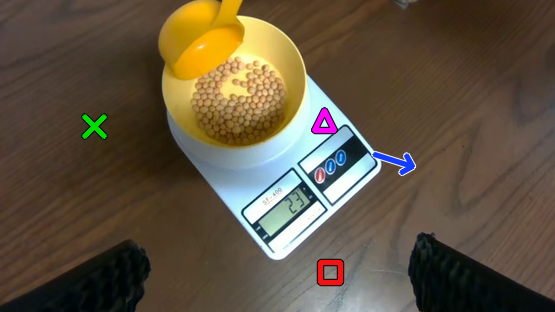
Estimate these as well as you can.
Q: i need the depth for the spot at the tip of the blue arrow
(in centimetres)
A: 31.3
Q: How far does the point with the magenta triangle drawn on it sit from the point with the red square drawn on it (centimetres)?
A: 15.6
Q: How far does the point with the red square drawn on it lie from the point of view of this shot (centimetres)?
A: 28.3
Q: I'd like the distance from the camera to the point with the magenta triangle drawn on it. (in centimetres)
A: 29.5
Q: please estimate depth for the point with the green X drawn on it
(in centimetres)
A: 30.2
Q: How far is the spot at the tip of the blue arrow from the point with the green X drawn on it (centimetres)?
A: 35.1
